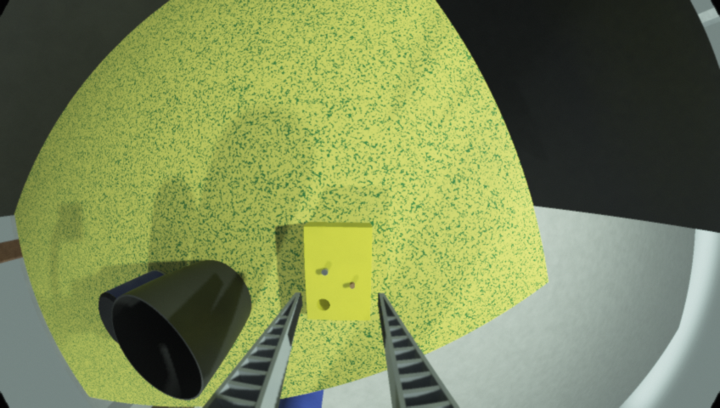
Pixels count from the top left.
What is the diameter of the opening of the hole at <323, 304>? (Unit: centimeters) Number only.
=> 1.5
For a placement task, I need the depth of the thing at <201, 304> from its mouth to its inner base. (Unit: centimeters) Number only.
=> 13.2
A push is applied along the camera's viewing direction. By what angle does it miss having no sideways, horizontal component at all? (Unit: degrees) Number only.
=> 4
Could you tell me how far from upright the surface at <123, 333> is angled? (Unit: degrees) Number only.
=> 0
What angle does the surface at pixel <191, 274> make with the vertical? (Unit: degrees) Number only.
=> 3
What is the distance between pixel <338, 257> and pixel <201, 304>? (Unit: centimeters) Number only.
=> 14.1
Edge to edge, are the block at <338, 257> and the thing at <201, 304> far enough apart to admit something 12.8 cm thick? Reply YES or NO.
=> NO.
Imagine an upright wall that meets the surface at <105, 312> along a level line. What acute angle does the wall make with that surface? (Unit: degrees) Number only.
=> 90
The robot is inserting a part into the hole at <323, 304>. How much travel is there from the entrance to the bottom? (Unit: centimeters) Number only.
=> 1.1
